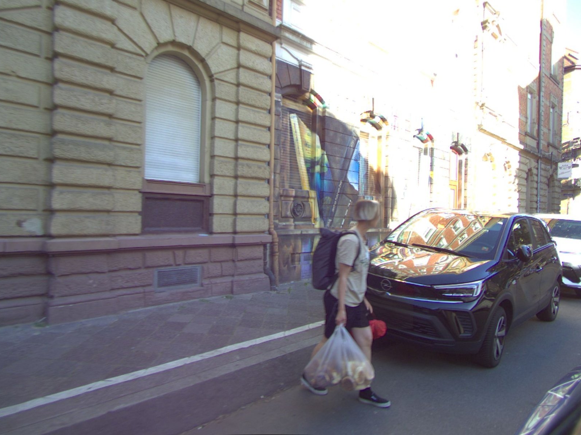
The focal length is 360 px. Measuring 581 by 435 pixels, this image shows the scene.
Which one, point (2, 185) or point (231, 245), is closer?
point (2, 185)

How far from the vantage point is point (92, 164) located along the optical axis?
14.7ft

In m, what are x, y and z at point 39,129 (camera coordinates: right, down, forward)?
(-3.09, -1.04, 4.26)

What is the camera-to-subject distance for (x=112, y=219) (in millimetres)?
4648

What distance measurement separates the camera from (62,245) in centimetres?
420

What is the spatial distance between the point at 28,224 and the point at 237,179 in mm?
3020

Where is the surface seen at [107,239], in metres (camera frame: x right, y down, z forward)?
(-2.40, 0.27, 4.59)

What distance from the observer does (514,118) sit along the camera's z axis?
55.1 feet

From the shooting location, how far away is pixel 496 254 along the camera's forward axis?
410cm

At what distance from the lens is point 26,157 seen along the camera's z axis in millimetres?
4181

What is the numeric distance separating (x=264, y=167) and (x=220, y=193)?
0.96 m

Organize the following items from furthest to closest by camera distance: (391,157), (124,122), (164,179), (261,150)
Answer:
1. (391,157)
2. (261,150)
3. (164,179)
4. (124,122)

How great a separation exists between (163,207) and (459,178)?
11.5 metres

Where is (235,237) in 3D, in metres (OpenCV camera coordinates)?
(-0.93, 0.33, 6.00)

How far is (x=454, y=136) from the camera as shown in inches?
497

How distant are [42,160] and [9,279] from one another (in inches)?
56.1

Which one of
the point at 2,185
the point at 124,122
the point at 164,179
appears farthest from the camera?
the point at 164,179

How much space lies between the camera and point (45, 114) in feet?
14.1

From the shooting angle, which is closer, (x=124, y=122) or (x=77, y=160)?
(x=77, y=160)

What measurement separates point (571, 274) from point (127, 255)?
25.8ft

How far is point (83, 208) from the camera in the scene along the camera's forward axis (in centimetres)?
443

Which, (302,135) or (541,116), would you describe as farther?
(541,116)

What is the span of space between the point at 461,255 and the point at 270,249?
11.3 feet
